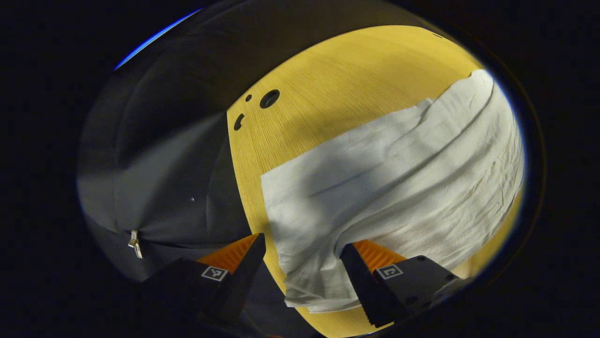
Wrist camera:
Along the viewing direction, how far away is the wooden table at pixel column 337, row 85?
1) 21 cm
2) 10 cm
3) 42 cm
1) 21 cm
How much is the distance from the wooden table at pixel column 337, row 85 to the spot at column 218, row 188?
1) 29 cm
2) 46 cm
2) 46 cm
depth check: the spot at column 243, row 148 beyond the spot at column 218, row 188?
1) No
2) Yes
1) No
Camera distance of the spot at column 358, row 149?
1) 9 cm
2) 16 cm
2) 16 cm
